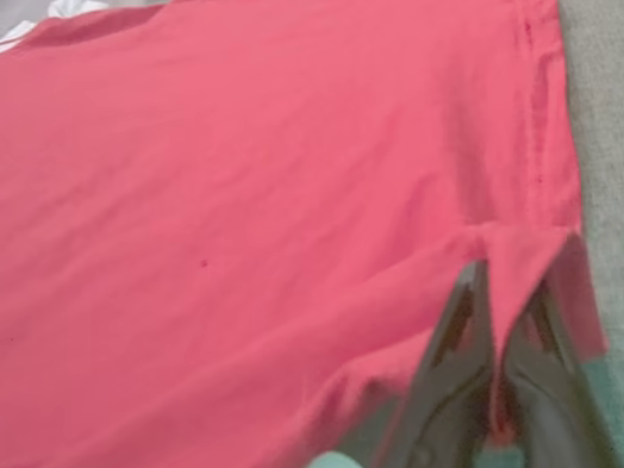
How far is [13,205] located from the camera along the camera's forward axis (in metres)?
0.269

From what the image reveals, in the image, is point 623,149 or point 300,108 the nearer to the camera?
point 623,149

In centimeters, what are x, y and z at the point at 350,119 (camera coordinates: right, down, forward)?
(1.4, -4.2, 22.0)

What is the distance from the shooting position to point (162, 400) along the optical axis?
0.165m

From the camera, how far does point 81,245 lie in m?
0.235

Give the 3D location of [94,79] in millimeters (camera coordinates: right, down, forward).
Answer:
(-99, -74, 317)

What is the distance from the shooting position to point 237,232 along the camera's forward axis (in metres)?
0.206

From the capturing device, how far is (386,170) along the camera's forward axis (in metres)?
0.194

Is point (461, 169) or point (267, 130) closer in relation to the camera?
point (461, 169)

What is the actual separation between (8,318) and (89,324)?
3.5 cm

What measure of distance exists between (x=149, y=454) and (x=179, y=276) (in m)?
0.059

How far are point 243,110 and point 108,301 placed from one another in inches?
3.48

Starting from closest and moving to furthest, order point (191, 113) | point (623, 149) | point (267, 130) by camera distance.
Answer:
point (623, 149)
point (267, 130)
point (191, 113)

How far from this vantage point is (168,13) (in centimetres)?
34.3

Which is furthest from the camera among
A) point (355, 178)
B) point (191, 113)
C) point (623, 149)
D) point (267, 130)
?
point (191, 113)

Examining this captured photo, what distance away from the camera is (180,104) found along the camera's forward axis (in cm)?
27.3

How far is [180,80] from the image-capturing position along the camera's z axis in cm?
28.6

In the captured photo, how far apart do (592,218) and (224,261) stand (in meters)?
0.115

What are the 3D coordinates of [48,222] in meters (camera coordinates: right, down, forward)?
(-0.094, -0.004, 0.252)

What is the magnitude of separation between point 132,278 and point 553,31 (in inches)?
6.69

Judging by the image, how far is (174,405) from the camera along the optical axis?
0.532 ft

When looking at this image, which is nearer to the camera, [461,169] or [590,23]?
[461,169]

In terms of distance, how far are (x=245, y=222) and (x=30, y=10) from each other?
65.80 inches
